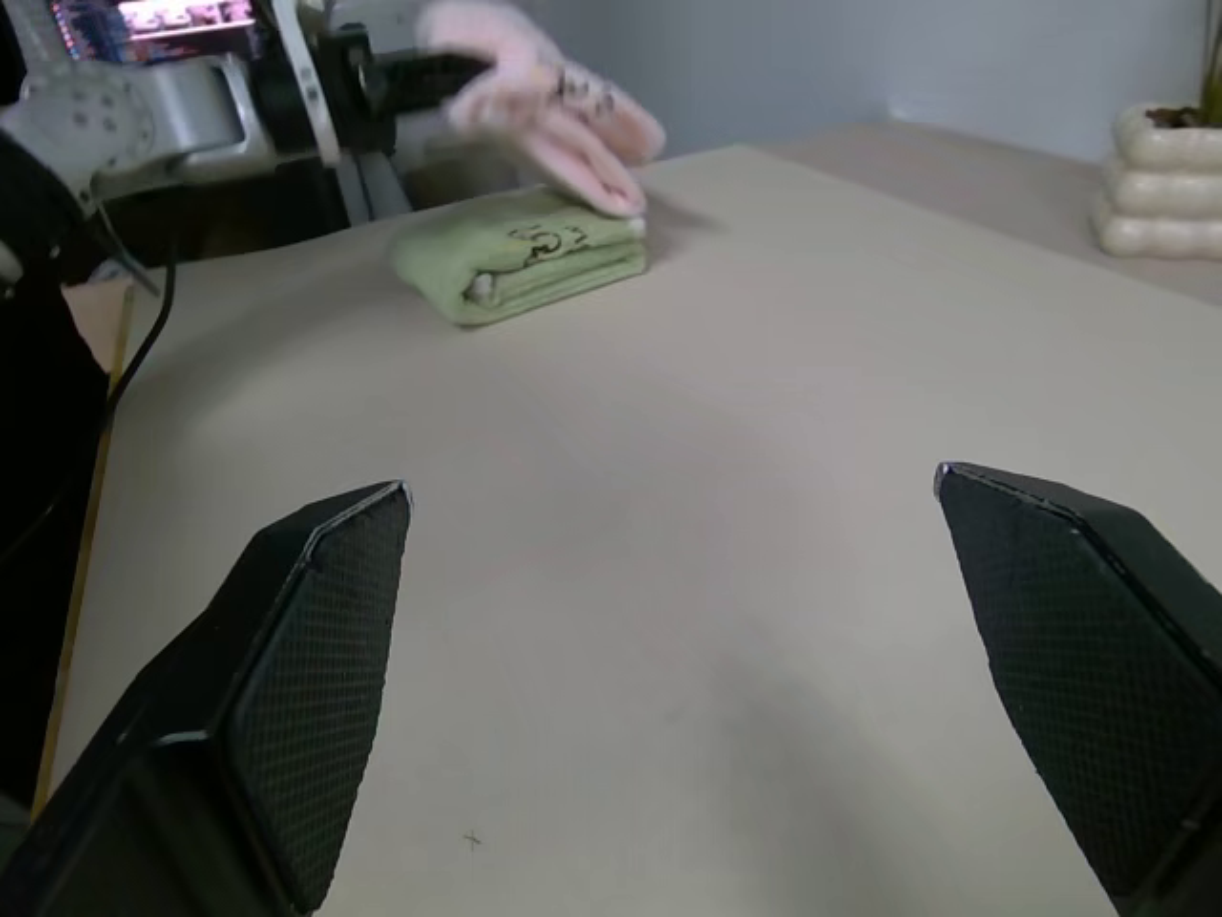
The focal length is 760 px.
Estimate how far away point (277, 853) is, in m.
0.062
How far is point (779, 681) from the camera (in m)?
0.240
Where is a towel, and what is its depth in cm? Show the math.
Pixel: (489, 258)
Edge pixels: (410, 285), (613, 217)
Span in the image = √((613 - 410)² + (285 - 217)²) = 214 px
Actual span ≈ 14.6 cm
Distance from the camera = focal length · actual span / span in the image = 760 · 14.6 / 214 = 51.9 cm
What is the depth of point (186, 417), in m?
0.427
